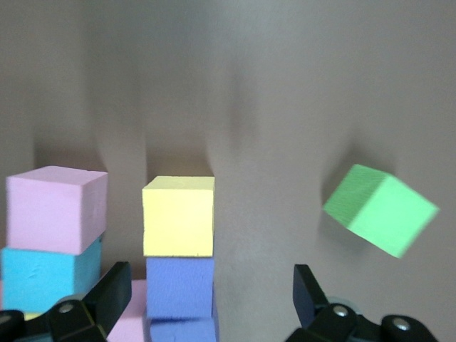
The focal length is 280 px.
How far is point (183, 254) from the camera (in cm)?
23.6
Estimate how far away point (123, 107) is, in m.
0.28
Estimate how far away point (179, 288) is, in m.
0.24
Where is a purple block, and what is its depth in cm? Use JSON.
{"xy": [179, 281], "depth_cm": 24.0}
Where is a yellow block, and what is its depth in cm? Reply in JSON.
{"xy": [178, 203], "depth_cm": 22.8}
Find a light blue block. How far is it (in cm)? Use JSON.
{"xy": [38, 278], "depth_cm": 23.9}
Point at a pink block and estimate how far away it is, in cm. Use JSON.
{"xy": [55, 213], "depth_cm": 23.0}
